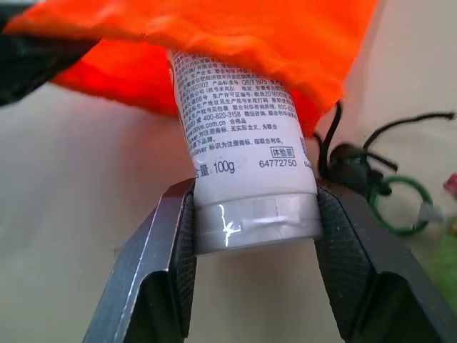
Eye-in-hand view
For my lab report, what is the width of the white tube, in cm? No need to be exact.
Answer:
4
